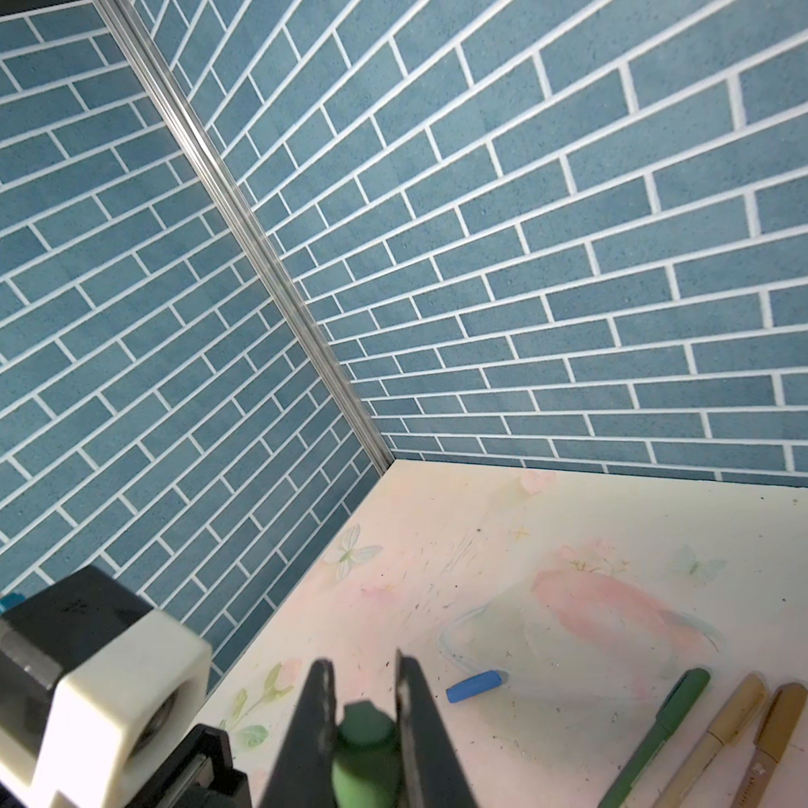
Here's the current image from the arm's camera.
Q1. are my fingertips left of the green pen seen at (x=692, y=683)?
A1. yes

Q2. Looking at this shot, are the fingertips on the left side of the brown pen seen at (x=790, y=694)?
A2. yes

